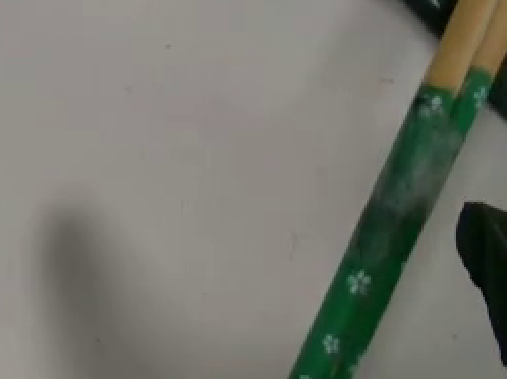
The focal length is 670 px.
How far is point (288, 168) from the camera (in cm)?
17.2
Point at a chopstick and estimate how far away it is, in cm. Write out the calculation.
Position in the image: (424, 147)
Edges: (396, 142), (451, 168)
Size in the image = √((451 - 396)² + (168 - 142)²) = 61 px
Real size ≈ 1.2 cm
Distance = focal length · real size / size in the image = 670 · 1.2 / 61 = 13.2 cm
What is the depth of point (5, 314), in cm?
17.6
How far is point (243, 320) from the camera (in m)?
0.174
